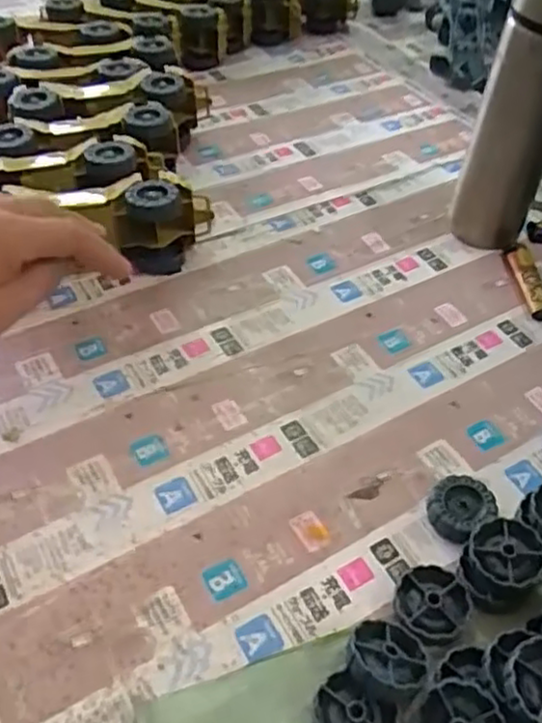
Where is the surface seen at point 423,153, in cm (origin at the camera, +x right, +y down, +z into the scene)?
(15.3, -20.7, 68.6)

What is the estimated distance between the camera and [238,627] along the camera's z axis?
0.361m

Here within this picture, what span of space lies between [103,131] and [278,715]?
47.2cm

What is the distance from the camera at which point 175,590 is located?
0.373 metres

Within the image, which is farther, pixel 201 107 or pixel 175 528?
pixel 201 107

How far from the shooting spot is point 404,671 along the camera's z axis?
33.3cm

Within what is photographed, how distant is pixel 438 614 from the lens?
358 mm

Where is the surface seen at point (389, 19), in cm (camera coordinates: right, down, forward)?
(16.8, -48.6, 97.2)

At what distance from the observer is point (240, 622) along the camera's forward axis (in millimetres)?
363

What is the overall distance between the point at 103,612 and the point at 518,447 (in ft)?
0.879

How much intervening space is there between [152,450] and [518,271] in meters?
0.323

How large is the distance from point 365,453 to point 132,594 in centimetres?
16.0

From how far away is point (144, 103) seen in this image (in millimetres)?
635

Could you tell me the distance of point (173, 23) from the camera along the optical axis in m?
0.773

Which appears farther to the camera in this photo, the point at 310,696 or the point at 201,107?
the point at 201,107

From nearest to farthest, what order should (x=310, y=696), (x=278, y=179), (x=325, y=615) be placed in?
1. (x=310, y=696)
2. (x=325, y=615)
3. (x=278, y=179)

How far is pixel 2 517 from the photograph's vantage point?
0.401 metres

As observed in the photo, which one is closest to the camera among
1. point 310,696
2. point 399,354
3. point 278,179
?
point 310,696

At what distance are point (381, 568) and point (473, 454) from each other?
0.345ft

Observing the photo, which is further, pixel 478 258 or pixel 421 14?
pixel 421 14

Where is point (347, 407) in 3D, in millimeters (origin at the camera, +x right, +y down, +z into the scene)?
(51, 31, 465)

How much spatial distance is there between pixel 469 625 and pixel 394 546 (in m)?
0.057

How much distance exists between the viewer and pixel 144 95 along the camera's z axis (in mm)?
645
